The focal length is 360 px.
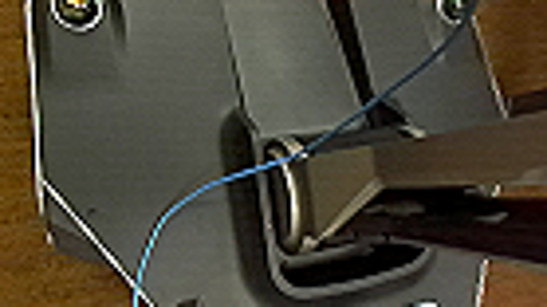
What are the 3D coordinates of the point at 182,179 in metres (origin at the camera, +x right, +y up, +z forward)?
(-0.100, -0.028, 0.388)

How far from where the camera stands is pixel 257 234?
39.3 cm

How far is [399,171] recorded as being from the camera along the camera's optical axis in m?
0.250

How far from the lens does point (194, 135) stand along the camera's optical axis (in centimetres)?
40.5

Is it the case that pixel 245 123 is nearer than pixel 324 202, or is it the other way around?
pixel 324 202

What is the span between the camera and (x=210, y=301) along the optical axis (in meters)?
0.367

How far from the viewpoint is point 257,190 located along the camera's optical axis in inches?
14.69

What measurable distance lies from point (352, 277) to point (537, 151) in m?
0.271

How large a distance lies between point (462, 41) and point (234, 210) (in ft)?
1.514

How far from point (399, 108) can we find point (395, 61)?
0.077 metres

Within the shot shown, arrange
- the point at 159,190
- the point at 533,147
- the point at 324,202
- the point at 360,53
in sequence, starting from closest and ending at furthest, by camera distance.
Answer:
the point at 533,147, the point at 324,202, the point at 159,190, the point at 360,53

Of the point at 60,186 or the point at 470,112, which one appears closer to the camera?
the point at 60,186

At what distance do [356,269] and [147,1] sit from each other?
1.339 ft

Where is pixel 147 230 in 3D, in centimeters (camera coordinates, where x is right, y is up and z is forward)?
(-13.2, -8.0, 36.4)

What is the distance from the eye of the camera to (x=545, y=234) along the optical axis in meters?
0.188

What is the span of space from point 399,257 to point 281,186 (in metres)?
0.199

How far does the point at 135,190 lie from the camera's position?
37.3 centimetres

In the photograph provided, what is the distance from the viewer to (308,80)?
513 mm

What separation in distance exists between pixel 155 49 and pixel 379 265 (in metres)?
0.372

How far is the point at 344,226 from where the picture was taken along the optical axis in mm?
313

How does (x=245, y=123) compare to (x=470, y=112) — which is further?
(x=470, y=112)

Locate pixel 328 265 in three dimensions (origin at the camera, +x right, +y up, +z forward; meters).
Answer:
(0.067, -0.138, 0.439)

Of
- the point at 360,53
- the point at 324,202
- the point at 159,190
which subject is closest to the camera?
the point at 324,202
